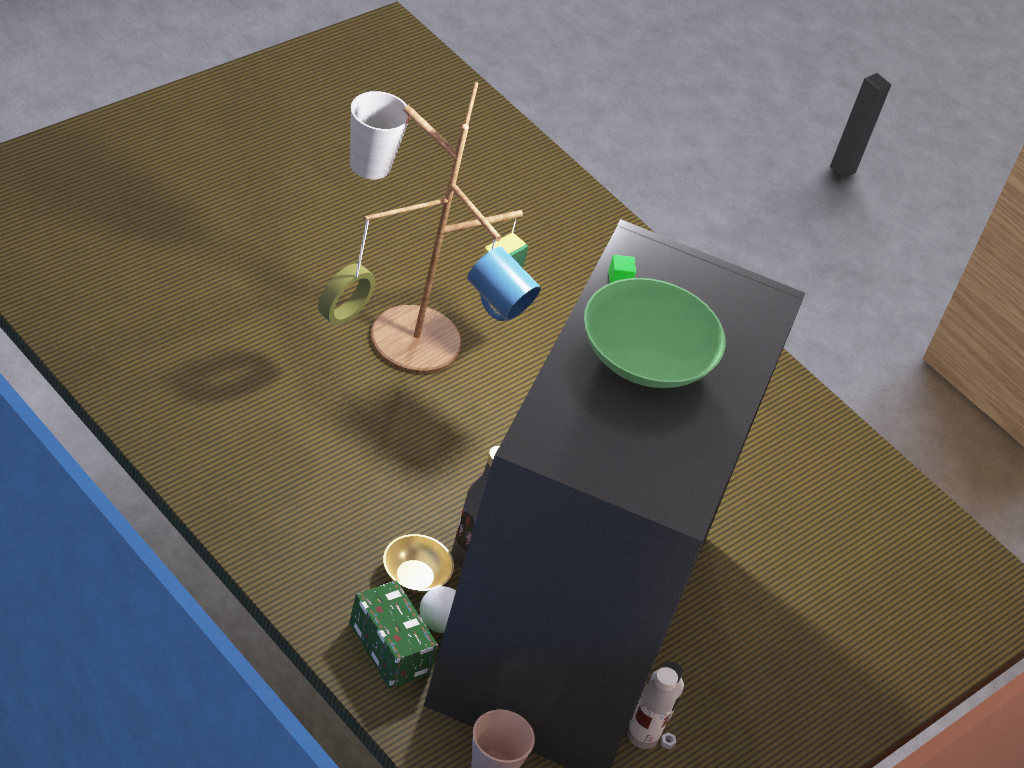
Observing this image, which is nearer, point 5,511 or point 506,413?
point 5,511

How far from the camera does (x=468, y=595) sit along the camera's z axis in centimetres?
286.0

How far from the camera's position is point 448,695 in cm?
301.4

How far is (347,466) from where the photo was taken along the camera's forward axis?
3.326 metres

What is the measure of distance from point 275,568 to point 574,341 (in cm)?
62.8

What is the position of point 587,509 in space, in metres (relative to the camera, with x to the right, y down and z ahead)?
(0.093, 0.154, 2.674)

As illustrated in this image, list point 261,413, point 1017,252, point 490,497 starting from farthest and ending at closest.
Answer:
point 1017,252 > point 261,413 > point 490,497

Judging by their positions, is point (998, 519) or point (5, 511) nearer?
point (5, 511)

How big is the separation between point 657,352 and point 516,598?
1.213ft

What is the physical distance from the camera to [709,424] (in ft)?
9.115

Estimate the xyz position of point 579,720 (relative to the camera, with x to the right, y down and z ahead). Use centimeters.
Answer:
(9.1, 45.6, 294.8)

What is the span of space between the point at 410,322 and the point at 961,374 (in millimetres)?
1618

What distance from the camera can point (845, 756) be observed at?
3131 millimetres

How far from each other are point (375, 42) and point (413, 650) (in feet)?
4.742

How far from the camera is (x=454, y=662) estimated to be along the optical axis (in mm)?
2962

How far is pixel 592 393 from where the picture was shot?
277.6 centimetres

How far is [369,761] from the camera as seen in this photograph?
3.784m
